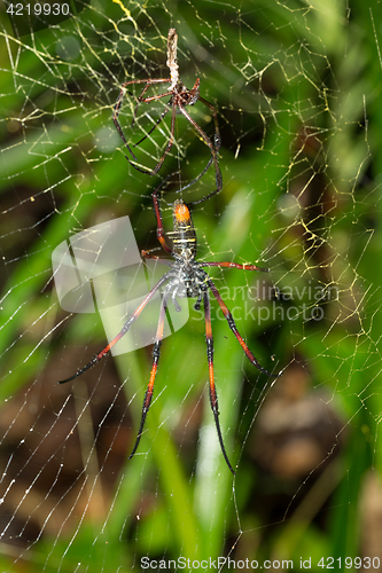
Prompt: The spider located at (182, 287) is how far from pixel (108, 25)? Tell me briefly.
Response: Approximately 152 mm.

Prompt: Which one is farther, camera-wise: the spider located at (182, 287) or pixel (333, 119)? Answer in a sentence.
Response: Pixel (333, 119) sits farther back.

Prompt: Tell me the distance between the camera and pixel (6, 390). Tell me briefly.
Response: Maybe 198 mm.

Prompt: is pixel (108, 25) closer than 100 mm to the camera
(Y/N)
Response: N

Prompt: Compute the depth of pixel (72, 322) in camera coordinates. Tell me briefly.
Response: About 212 mm.

